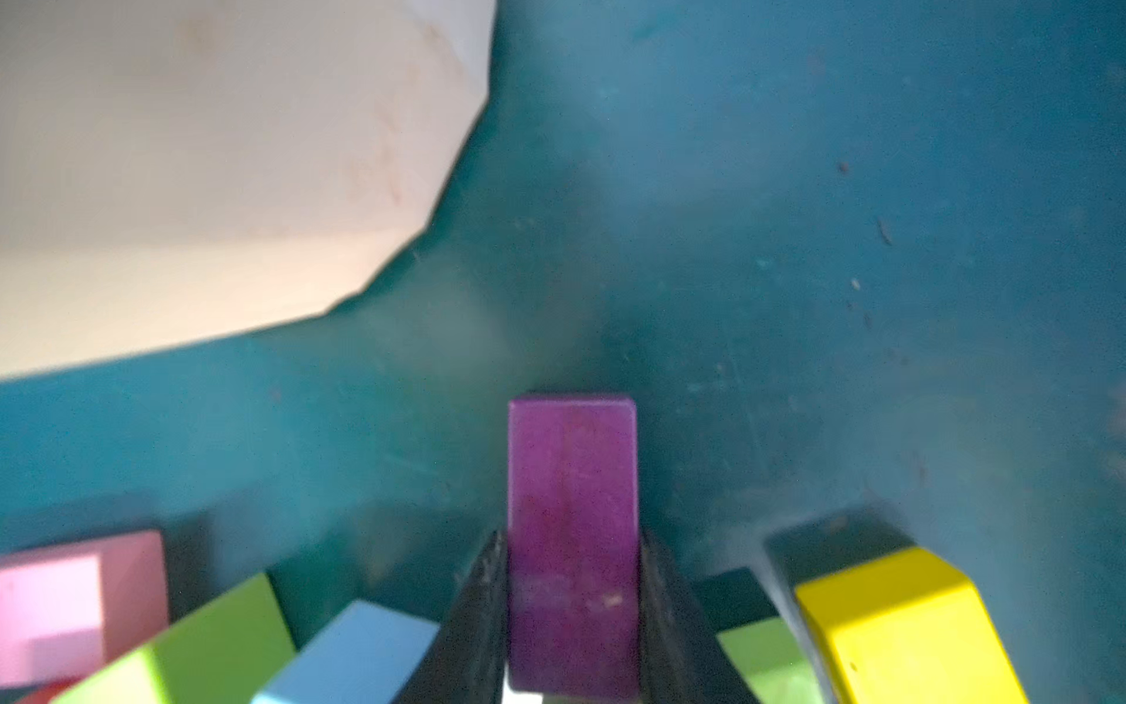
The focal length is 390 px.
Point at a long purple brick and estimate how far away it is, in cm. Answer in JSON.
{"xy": [572, 436], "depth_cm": 8.5}
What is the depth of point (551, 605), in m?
0.082
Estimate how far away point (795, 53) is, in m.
0.098
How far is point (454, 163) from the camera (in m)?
0.108
